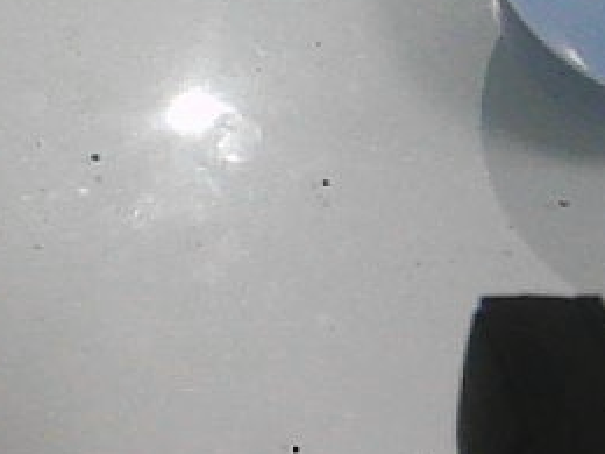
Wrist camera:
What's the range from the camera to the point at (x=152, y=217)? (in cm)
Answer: 37.3cm
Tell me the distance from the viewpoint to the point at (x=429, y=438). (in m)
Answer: 0.347m
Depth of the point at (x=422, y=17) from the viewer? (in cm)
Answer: 41.2cm
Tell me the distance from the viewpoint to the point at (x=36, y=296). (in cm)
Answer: 36.0cm
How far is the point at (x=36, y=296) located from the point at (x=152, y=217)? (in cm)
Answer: 4.5cm
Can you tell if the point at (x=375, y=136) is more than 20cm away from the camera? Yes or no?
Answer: Yes
